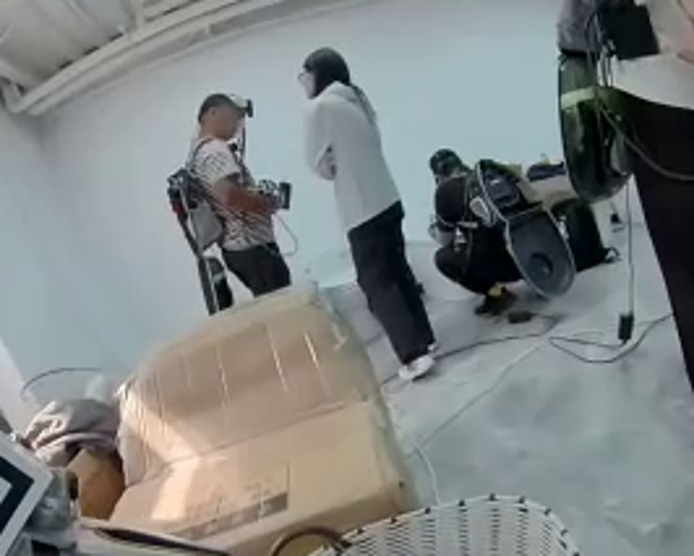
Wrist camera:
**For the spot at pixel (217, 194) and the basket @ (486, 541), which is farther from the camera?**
I think the spot at pixel (217, 194).

